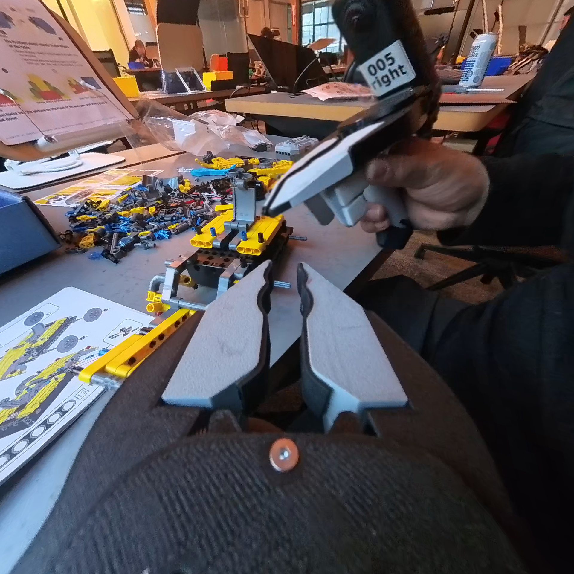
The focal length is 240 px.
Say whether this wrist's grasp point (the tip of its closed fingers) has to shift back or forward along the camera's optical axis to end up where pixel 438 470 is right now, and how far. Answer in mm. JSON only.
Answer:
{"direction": "back", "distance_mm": 103}

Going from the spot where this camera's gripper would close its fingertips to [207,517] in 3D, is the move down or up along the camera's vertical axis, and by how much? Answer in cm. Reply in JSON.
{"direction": "down", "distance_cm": 5.5}

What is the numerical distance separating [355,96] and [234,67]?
428.9 cm

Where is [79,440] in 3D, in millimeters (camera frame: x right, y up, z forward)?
(-115, -86, 134)

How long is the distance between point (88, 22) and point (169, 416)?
8128 millimetres

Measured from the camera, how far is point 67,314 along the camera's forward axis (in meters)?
0.205

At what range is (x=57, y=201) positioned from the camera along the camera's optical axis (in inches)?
15.60

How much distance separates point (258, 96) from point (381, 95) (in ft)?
2.682

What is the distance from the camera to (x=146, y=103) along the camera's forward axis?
19.00 inches

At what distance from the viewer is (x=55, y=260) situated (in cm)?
27.0

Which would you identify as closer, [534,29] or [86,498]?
[86,498]

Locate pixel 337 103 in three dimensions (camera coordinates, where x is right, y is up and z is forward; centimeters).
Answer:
(12.7, 46.1, 60.6)

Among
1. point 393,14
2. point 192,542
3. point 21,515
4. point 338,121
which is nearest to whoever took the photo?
point 192,542

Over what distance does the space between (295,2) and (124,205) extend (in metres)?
7.214

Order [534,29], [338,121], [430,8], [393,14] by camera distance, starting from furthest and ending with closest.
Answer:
[430,8], [534,29], [338,121], [393,14]

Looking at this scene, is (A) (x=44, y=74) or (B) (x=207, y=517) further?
(A) (x=44, y=74)

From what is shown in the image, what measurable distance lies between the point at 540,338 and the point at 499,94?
777 mm

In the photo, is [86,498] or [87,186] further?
[87,186]

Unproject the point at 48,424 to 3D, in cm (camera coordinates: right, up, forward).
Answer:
(-13.7, -7.9, 13.8)

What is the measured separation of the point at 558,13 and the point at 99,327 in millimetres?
7676

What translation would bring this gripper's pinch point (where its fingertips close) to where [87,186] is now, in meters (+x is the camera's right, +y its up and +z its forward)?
(-0.370, 0.171, 0.295)

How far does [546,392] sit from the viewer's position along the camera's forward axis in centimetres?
13.6

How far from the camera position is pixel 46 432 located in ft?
0.443

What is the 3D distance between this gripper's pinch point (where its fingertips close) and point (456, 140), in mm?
638

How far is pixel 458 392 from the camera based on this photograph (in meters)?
0.196

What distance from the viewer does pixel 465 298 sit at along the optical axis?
1.080m

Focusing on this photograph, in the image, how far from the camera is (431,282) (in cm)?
116.7
